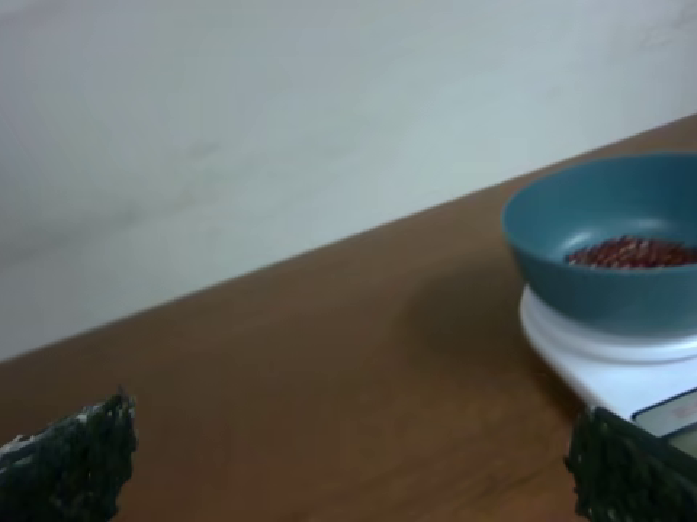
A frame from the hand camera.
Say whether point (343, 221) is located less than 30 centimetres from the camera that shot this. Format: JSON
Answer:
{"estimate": false}
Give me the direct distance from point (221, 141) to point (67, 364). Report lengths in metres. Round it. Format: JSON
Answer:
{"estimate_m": 0.32}
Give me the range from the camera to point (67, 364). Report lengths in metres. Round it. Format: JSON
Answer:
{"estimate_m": 0.56}
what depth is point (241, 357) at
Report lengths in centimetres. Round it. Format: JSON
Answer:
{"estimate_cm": 47}
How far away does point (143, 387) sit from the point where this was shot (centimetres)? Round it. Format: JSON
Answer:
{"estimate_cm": 47}
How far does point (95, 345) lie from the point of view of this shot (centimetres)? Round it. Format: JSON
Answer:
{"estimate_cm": 59}
